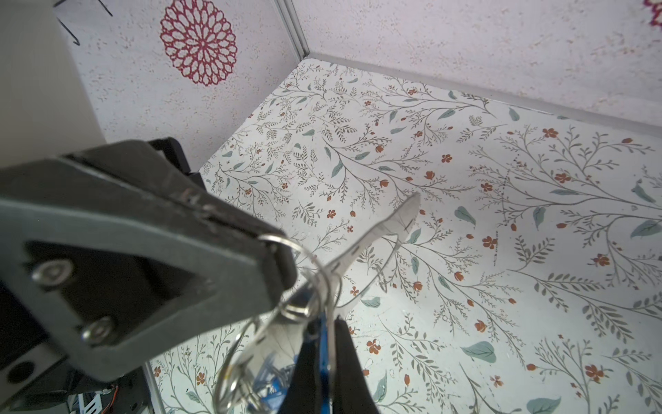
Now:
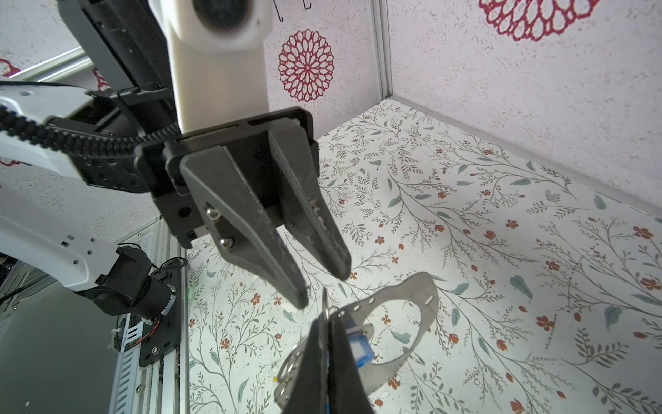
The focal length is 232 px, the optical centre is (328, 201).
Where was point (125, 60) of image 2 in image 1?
moved
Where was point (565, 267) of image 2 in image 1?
[497, 185]
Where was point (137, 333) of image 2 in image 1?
[97, 408]
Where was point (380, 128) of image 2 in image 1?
[305, 94]
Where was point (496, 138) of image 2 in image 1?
[417, 75]
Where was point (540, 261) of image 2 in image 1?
[476, 186]
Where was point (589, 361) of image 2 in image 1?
[528, 263]
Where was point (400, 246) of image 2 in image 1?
[352, 214]
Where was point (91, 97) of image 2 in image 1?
out of view
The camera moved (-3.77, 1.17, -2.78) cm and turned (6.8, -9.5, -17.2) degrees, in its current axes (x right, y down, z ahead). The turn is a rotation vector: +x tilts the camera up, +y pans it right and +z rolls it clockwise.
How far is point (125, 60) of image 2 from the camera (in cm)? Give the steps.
In image 1: it moved, so can't triangulate
Depth by eye ≈ 14.2 cm
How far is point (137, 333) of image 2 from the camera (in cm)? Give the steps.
In image 1: (97, 408)
Lens distortion: small, but non-square pixels can throw off triangulation
Depth by eye ≈ 44.4 cm
